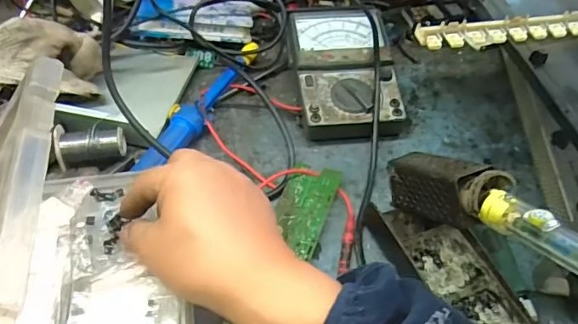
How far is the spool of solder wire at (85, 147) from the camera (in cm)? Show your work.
Endpoints: (52, 147), (127, 147)
Physical size: about 7.4 cm
Size in pixels = 127 - 52 = 75 px
Focal length: about 500 px
Depth = focal length * physical size / size in pixels = 500 * 7.4 / 75 = 49.3 cm
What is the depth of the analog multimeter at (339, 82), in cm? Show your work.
Endpoints: (347, 10), (347, 138)
Physical size: about 15.0 cm
Size in pixels = 138 - 10 = 128 px
Depth = focal length * physical size / size in pixels = 500 * 15.0 / 128 = 58.6 cm
